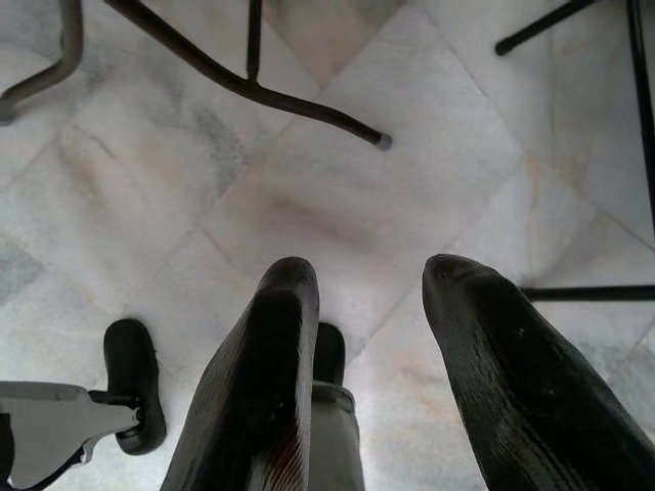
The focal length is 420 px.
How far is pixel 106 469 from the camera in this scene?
0.61 m

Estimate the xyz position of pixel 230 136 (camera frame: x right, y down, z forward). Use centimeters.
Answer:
(-15.8, -17.2, 66.8)

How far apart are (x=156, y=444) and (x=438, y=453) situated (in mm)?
411

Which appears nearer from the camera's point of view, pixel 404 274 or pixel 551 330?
pixel 551 330

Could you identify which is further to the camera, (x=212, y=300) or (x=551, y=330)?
(x=212, y=300)

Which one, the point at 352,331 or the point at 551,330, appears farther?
the point at 352,331

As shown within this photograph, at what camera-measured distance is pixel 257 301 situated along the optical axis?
7.4cm

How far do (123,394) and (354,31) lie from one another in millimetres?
669

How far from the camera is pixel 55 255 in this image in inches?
25.37

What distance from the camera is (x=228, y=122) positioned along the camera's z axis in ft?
2.20

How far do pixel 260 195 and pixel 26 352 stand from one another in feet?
1.40

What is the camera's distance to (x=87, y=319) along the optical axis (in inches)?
24.93

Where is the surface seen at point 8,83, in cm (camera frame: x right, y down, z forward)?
(-52.8, -26.4, 68.1)

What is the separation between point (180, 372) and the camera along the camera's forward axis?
0.62m

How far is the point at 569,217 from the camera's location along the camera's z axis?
66.7 centimetres

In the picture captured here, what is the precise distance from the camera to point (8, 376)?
0.62 m

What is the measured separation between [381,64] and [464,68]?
140mm
